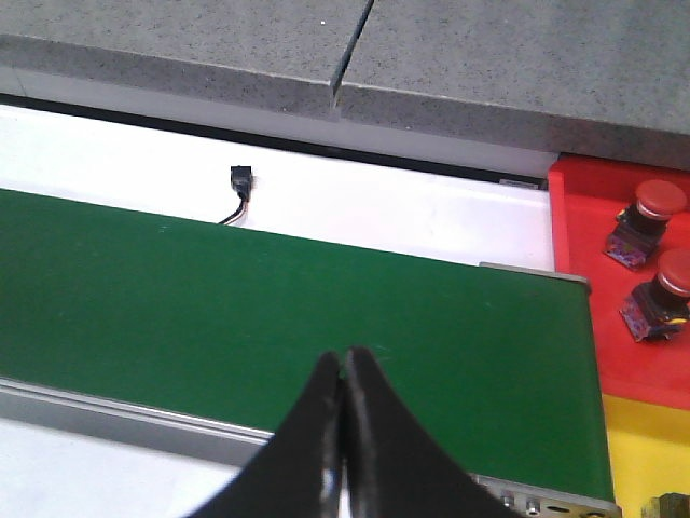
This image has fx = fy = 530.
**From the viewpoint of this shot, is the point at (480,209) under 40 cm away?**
Nope

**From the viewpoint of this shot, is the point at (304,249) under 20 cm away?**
Nope

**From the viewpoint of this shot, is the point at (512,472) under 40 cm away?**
Yep

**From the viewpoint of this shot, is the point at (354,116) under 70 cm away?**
Yep

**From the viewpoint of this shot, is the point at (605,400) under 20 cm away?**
Nope

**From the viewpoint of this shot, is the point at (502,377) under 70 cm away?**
Yep

